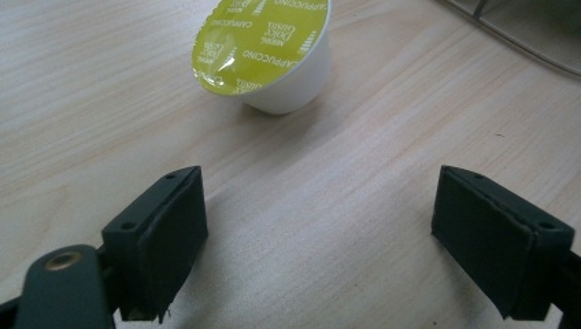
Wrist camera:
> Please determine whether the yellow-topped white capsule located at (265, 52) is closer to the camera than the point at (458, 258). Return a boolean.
False
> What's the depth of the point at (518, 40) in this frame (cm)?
About 14.5 cm.
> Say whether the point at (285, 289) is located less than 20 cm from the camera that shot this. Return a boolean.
True
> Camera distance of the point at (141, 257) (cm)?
About 6.1 cm.
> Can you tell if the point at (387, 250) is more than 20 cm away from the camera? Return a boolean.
False
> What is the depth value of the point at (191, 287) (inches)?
About 3.8 in.
